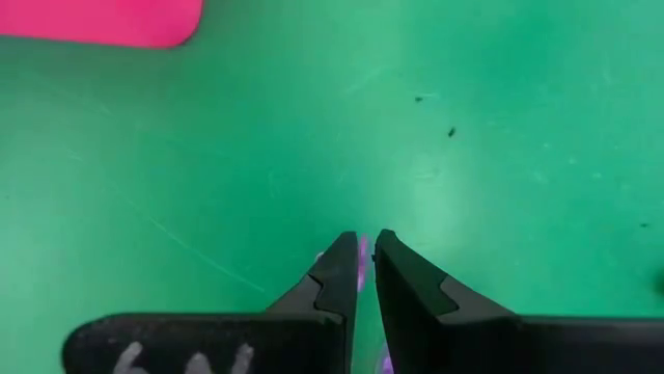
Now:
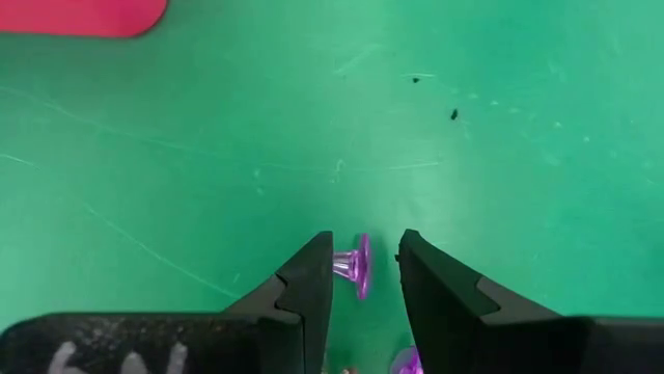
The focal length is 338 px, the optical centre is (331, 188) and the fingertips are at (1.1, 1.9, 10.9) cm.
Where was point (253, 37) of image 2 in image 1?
[277, 54]
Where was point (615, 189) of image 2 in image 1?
[594, 206]
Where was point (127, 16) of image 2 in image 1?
[165, 27]
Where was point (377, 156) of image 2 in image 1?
[379, 166]
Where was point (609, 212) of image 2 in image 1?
[587, 226]
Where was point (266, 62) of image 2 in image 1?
[287, 77]
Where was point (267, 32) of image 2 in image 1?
[289, 50]
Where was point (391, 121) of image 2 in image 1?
[395, 135]
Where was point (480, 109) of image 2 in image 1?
[477, 128]
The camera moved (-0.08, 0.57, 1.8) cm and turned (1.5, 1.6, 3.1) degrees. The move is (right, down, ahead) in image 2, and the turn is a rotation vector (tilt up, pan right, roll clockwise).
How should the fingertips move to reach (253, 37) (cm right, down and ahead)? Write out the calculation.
In image 1: (277, 54)
Lens distortion: small
With the camera's turn undone = (277, 54) rotated by (-1.5, -1.6, -3.1) degrees = (261, 67)
Shift in y = 67 - 37 = 30 px
Pixels from centre = 67 - 188 = -121 px
Depth = (focal length * move down - pixels from centre * move ahead) / shift = (338 * 0.57 - (-121) * 1.8) / 30 = (192.66 - (-217.8)) / 30 = 410.46 / 30 = 13.7 cm
Right of the camera = (x - centre x) * depth / focal length = (253 - 331) * 13.7 / 338 = -3.2 cm
Down from the camera = (y - centre y) * depth / focal length = (37 - 188) * 13.7 / 338 = -6.1 cm
Offset = (right, down, depth) - fingertips = (-3.2, -6.1, 13.7) - (1.1, 1.9, 10.9) = (-4.3, -8.0, 2.8) cm
Between the fingers? no
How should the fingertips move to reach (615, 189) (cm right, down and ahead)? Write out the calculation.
In image 1: (594, 206)
Lens distortion: small
With the camera's turn undone = (594, 206) rotated by (-1.5, -1.6, -3.1) degrees = (580, 201)
Shift in x = 580 - 615 = -35 px
Pixels from centre = 580 - 331 = 249 px
Depth = (focal length * move right - pixels from centre * move ahead) / shift = (338 * (-0.08) - 249 * 1.8) / (-35) = (-27.04 - 448.2) / (-35) = -475.24 / (-35) = 13.6 cm
Right of the camera: about 11.6 cm
Down from the camera: about 0.0 cm
Offset = (right, down, depth) - fingertips = (11.6, 0.0, 13.6) - (1.1, 1.9, 10.9) = (10.5, -1.9, 2.7) cm
Between the fingers? no
